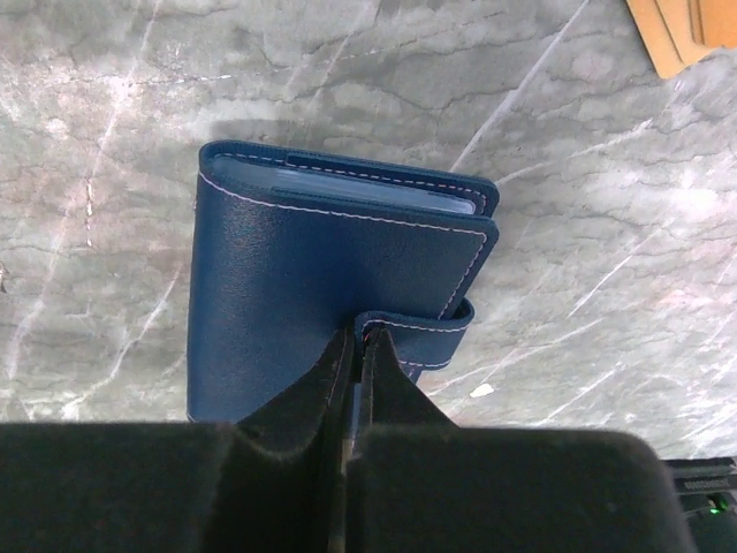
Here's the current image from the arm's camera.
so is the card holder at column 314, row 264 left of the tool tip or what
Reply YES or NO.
YES

